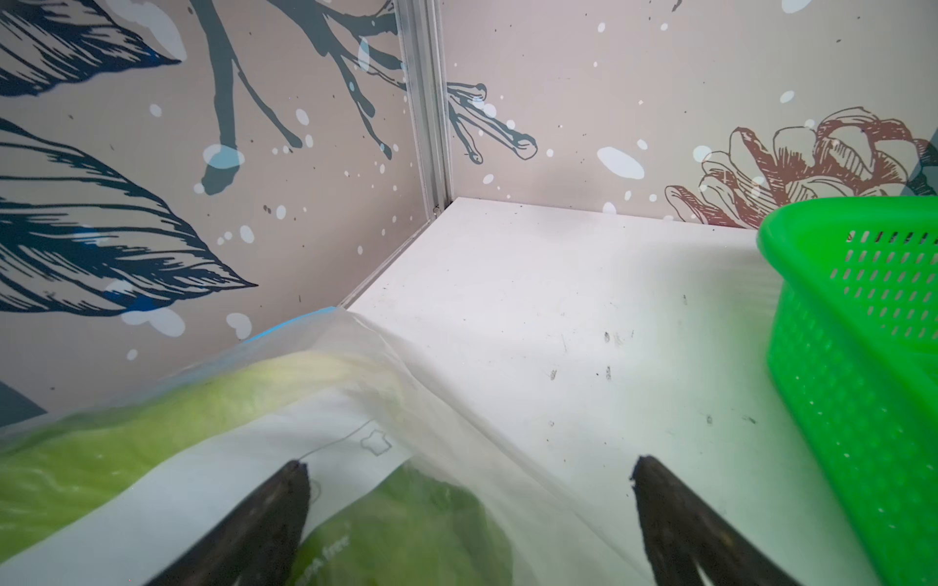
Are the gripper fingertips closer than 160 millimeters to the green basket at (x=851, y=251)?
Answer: No
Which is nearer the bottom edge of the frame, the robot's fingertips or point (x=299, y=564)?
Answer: Point (x=299, y=564)
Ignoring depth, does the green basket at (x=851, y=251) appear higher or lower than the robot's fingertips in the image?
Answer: Higher
